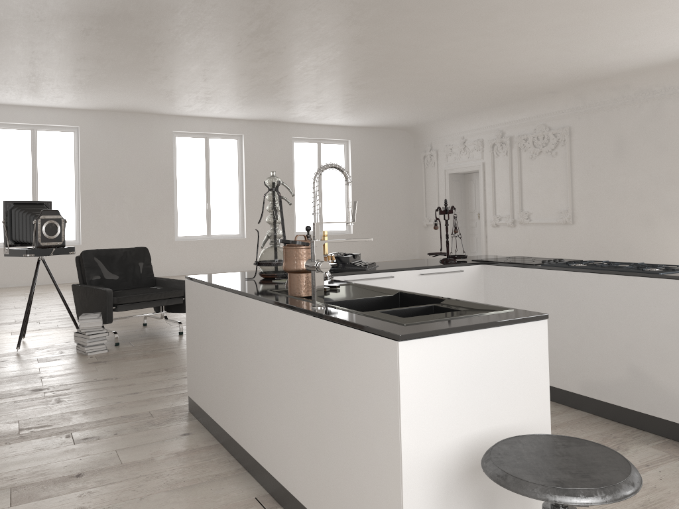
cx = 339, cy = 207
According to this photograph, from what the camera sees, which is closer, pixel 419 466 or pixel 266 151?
pixel 419 466

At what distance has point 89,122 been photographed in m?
13.1

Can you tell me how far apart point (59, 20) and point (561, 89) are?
31.1 ft

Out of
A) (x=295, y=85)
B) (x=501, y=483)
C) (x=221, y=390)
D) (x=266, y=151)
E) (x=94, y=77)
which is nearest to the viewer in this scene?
(x=501, y=483)

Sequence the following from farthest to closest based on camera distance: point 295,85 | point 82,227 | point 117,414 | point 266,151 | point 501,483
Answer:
point 266,151 > point 82,227 > point 295,85 > point 117,414 > point 501,483

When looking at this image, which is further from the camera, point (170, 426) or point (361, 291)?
point (170, 426)

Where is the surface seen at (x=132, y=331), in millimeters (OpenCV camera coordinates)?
(-2382, 1432, 6760)

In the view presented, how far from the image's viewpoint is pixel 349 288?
295 centimetres

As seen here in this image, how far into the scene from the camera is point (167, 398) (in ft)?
13.6

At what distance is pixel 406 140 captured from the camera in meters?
17.3

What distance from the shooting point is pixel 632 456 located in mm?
2946

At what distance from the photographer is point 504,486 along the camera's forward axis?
1470 millimetres

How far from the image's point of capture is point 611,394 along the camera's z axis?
347cm

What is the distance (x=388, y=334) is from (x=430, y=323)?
0.20 m

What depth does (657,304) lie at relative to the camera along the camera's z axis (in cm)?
321

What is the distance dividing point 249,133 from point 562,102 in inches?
294

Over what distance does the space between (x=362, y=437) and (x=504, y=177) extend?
13.1m

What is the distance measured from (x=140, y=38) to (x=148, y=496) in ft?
22.5

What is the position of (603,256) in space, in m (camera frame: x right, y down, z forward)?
(5.38, 1.01, 11.97)

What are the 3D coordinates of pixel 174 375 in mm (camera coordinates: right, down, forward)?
(-1338, 1363, 4760)

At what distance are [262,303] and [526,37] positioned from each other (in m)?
7.24

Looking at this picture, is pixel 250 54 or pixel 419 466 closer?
pixel 419 466

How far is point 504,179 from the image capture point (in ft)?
47.1
